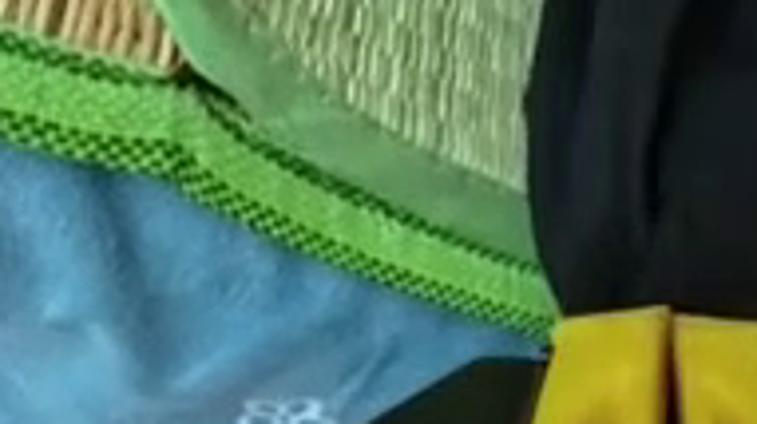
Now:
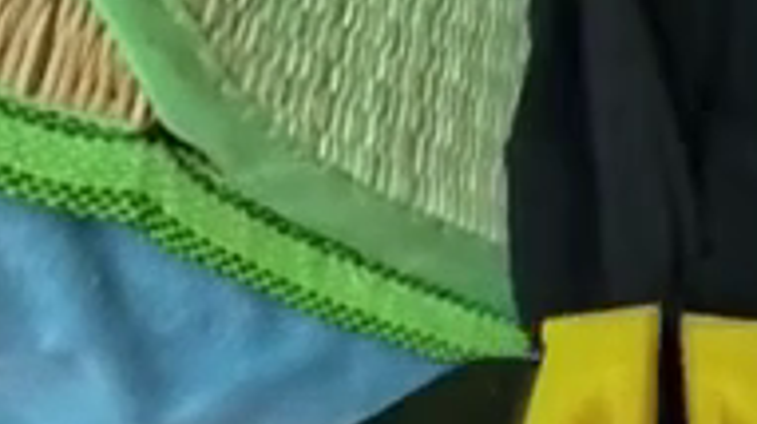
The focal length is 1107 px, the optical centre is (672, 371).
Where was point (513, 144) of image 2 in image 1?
[530, 91]
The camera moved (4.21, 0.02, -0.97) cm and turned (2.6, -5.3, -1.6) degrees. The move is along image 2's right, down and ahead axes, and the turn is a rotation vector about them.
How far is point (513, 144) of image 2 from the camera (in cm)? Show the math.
Match in image 1: (530, 91)
Lens distortion: small
Corrected for the turn = (530, 91) rotated by (-2.6, 5.3, 1.6) degrees = (641, 143)
Disparity in x = 641 - 513 = 128 px
Pixels from centre = 641 - 672 = -31 px
Depth = (focal length * move right - pixels from centre * move ahead) / disparity = (1107 * 4.21 - (-31) * (-0.97)) / 128 = (4660.47 - 30.07) / 128 = 4630.4 / 128 = 36.2 cm
